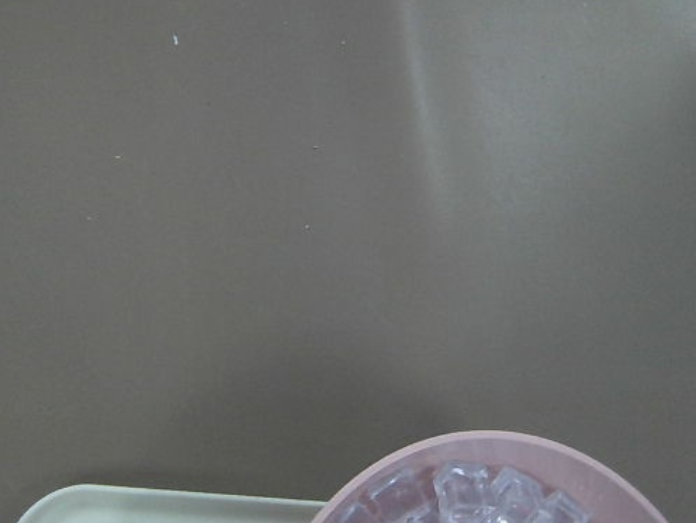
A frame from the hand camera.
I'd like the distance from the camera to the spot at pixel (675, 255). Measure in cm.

45.4 centimeters

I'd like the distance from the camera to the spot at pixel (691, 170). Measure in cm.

48.2 centimeters

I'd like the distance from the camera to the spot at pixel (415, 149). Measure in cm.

44.6 centimeters

